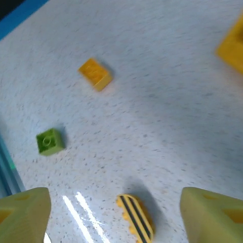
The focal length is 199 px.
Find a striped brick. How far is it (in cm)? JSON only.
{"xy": [136, 218], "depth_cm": 21.8}
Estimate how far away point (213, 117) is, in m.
0.259
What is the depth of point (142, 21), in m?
0.344
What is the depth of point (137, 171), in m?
0.264
